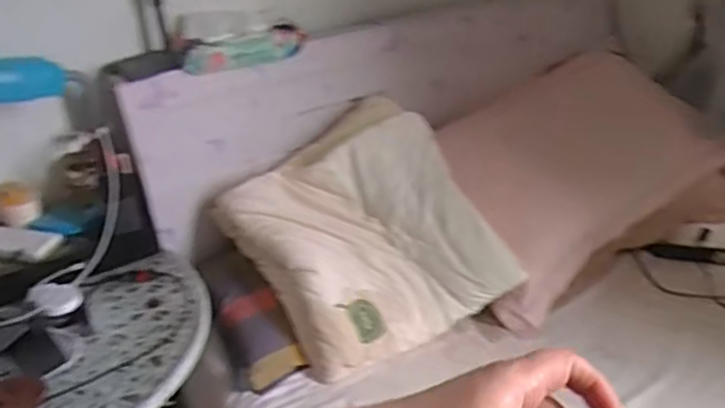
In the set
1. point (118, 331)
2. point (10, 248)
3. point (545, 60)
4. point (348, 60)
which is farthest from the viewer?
point (545, 60)

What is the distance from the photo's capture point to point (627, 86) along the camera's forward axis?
66.44 inches

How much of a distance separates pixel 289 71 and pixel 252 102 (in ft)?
0.328

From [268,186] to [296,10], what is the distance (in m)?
0.349

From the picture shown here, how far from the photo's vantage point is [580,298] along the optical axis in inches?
54.15

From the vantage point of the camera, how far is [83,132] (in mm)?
1283

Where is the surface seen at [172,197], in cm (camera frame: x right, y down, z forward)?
(-36.9, -1.2, 135.4)

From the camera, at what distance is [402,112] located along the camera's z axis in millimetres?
1374

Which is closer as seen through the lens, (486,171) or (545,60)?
(486,171)

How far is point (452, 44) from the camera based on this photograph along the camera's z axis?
1.604 metres

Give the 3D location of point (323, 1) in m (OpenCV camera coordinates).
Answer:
(-0.079, -0.413, 1.422)

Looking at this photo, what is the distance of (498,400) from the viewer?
1.019 feet

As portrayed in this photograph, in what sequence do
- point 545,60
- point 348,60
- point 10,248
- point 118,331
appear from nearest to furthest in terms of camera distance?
point 118,331, point 10,248, point 348,60, point 545,60

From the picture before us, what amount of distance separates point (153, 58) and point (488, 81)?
0.773 meters

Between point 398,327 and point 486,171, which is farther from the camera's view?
point 486,171

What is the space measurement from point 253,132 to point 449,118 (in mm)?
473

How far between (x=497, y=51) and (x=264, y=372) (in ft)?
3.039

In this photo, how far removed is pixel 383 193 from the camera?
1353 mm

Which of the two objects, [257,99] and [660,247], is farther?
[660,247]

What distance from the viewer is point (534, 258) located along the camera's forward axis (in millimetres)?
1347

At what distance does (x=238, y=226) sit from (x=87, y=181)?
300 mm

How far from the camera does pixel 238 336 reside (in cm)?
128.5

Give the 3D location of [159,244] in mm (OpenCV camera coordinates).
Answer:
(-393, 79, 1352)
